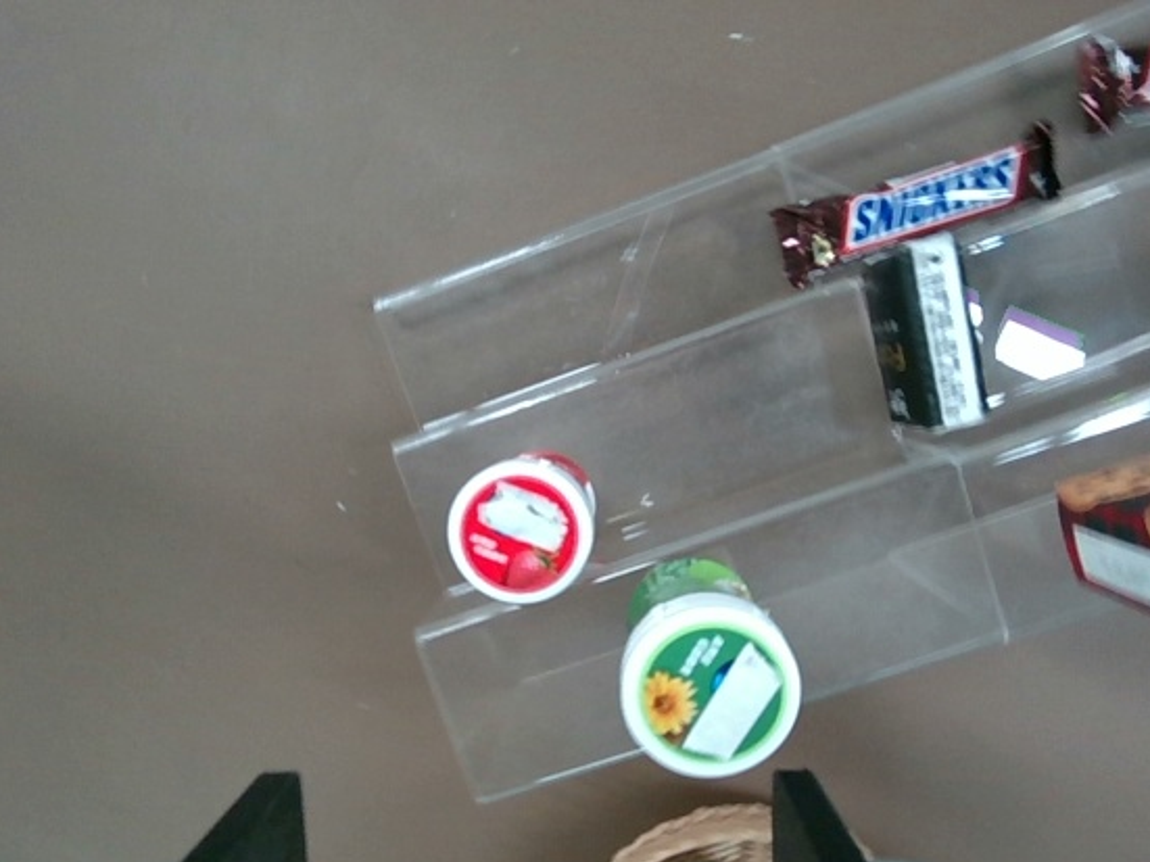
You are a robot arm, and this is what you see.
If the green gum at <710, 677> were pushed directly away from the red gum at <522, 524>, would it move to the right or left in the image?
=> right
To put a marker next to the green gum at <710, 677> on the side farthest from the red gum at <522, 524>, should it go on the left or right of the green gum at <710, 677> in the photo?
=> right
